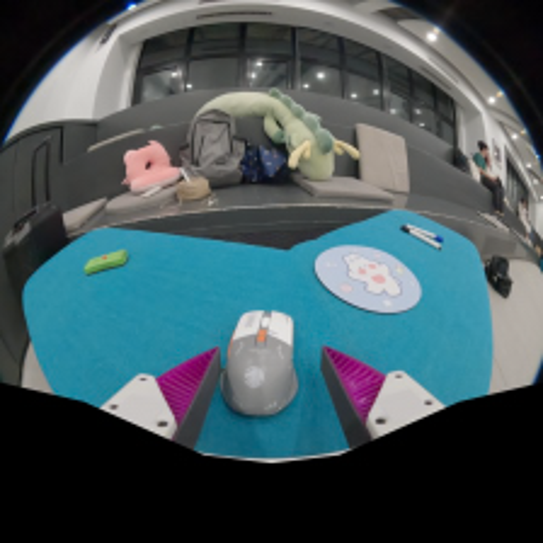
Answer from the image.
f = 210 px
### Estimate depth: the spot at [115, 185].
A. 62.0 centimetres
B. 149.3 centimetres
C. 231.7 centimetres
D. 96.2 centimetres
D. 96.2 centimetres

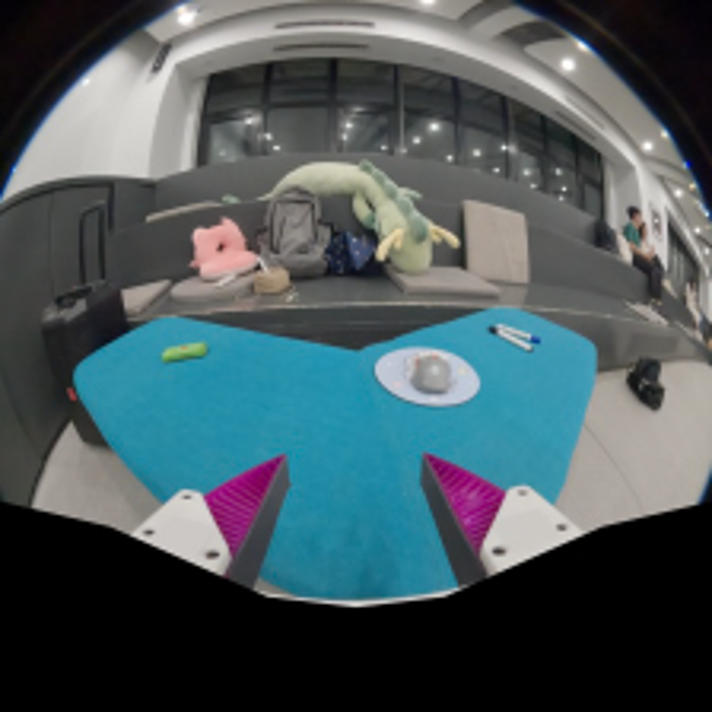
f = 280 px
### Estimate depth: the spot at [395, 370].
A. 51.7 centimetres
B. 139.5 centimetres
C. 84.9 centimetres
A. 51.7 centimetres

